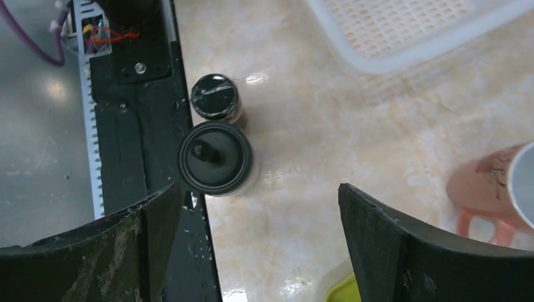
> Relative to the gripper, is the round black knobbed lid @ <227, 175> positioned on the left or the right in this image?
Left.
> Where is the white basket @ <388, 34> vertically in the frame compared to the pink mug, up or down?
Up.
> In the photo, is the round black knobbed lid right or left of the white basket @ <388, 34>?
Left.
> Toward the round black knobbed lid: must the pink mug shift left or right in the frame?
Left.
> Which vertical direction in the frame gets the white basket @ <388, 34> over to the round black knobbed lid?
Down.
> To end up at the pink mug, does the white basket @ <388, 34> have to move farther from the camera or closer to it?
Closer.
